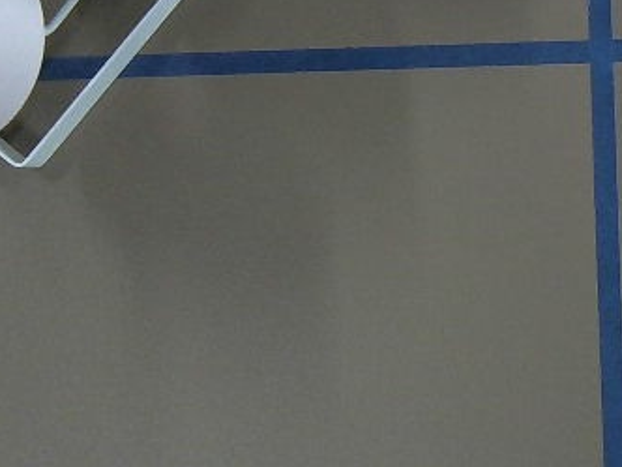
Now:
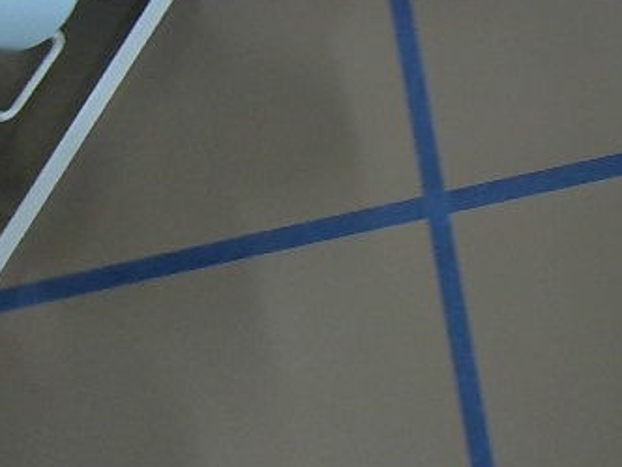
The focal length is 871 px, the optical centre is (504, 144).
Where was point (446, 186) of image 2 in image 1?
[614, 34]
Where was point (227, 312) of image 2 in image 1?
[372, 119]
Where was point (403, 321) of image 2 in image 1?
[546, 161]
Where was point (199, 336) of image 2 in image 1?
[340, 138]
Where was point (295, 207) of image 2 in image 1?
[455, 27]
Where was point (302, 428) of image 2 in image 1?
[429, 246]
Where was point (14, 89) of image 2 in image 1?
out of view
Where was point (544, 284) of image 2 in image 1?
out of view
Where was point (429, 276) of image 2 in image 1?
[580, 121]
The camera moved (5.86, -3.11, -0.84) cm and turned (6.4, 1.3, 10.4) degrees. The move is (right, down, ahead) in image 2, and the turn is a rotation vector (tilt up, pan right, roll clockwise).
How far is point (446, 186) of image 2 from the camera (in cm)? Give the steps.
In image 1: (614, 34)
Lens distortion: small
Without the rotation = (614, 34) rotated by (-6.4, -1.3, -10.4) degrees = (581, 115)
Parallax in x = 581 − 446 = 135 px
Pixels from centre = 581 − 504 = 77 px
Depth = (focal length × move right − pixels from centre × move ahead) ÷ parallax = (871 × 5.86 − 77 × (-0.84)) ÷ 135 = (5104.06 − (-64.68)) ÷ 135 = 5168.74 ÷ 135 = 38.3 cm
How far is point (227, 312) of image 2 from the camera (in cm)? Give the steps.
In image 1: (372, 119)
Lens distortion: small
Without the rotation = (372, 119) rotated by (-6.4, -1.3, -10.4) degrees = (358, 242)
Parallax in x = 358 − 227 = 131 px
Pixels from centre = 358 − 504 = -146 px
Depth = (focal length × move right − pixels from centre × move ahead) ÷ parallax = (871 × 5.86 − (-146) × (-0.84)) ÷ 131 = (5104.06 − 122.64) ÷ 131 = 4981.42 ÷ 131 = 38.0 cm
